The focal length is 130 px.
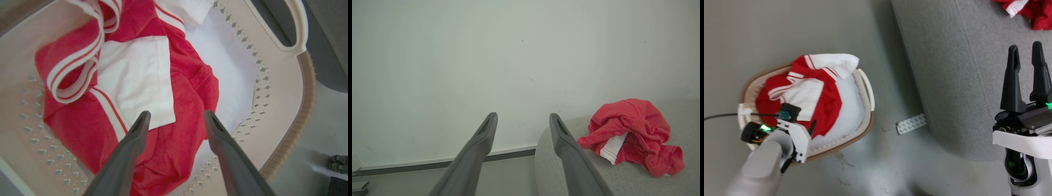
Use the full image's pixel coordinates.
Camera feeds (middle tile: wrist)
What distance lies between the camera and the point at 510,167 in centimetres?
70.4

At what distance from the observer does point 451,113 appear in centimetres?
62.8

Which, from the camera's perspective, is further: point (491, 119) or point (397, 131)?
point (397, 131)

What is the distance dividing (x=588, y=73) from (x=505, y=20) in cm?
41.7

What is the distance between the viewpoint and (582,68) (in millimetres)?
592

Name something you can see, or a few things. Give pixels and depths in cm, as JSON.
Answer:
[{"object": "dark baseboard", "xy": [435, 165], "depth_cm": 73.1}]

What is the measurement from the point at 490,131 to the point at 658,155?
263 mm

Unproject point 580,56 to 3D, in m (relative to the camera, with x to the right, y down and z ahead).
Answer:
(0.239, -0.228, 0.569)

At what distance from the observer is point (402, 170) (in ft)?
2.372

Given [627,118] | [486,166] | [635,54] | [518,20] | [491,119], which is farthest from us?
[486,166]

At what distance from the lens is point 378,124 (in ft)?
2.022

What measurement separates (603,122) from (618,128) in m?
0.036

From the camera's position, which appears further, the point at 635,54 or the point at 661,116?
the point at 635,54

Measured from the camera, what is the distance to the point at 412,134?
652 mm

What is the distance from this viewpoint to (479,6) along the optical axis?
474 mm

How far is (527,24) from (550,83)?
256 millimetres

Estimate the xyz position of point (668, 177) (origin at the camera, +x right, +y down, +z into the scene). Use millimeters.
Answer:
(221, 105, 190)

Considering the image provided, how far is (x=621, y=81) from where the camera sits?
62.8 centimetres
